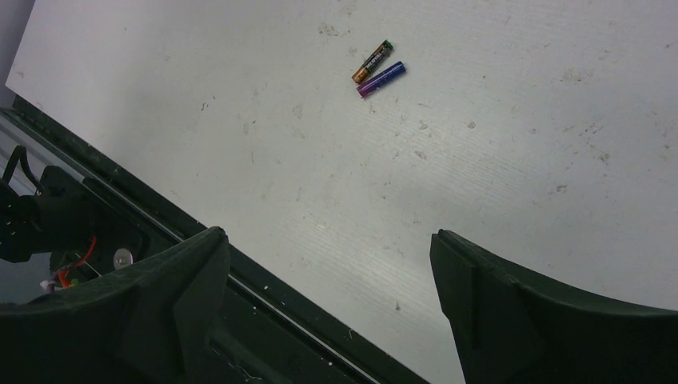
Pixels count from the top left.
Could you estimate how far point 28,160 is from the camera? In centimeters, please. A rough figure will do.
47 centimeters.

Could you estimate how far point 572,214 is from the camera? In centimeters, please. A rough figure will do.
24 centimeters.

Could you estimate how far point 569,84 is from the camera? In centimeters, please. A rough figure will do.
25 centimeters.

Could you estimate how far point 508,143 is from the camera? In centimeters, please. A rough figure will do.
26 centimeters.

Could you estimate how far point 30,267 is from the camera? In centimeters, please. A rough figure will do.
45 centimeters.

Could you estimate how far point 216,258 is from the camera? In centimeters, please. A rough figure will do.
13 centimeters.

